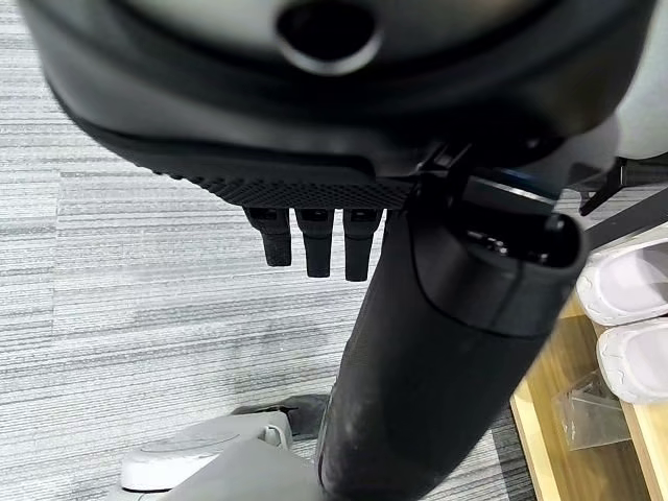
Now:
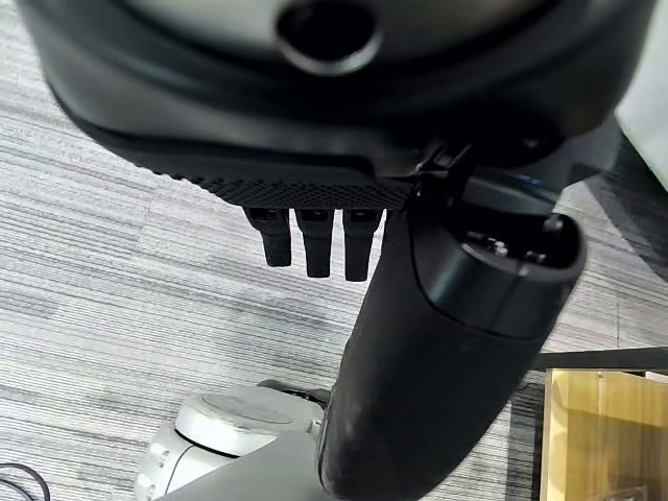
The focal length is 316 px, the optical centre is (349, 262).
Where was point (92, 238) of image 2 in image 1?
[5, 339]
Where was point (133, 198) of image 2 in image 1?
[33, 284]
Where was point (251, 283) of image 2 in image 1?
[187, 323]
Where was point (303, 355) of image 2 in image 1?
[263, 372]
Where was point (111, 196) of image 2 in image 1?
[9, 290]
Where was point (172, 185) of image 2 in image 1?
[70, 257]
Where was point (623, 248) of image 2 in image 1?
hidden
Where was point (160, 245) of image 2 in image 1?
[78, 321]
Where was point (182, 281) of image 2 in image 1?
[114, 347]
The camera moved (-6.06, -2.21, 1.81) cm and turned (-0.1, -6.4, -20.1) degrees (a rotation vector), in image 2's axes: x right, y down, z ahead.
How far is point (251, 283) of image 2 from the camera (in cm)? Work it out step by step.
Same point in image 1: (187, 323)
Lens distortion: small
With the camera's turn undone = (187, 323) rotated by (0.1, 6.4, 20.1) degrees = (219, 269)
Disparity in x = 219 - 251 = -32 px
Pixels from centre = 219 - 349 = -130 px
Depth = (focal length * move right - pixels from centre * move ahead) / disparity = (316 * (-6.06) - (-130) * 1.81) / (-32) = (-1914.96 - (-235.3)) / (-32) = -1679.66 / (-32) = 52.5 cm
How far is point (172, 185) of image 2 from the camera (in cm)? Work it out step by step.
Same point in image 1: (70, 257)
Lens distortion: small
With the camera's turn undone = (70, 257) rotated by (0.1, 6.4, 20.1) degrees = (143, 175)
Disparity in x = 143 - 172 = -29 px
Pixels from centre = 143 - 349 = -206 px
Depth = (focal length * move right - pixels from centre * move ahead) / disparity = (316 * (-6.06) - (-206) * 1.81) / (-29) = (-1914.96 - (-372.86)) / (-29) = -1542.1 / (-29) = 53.2 cm
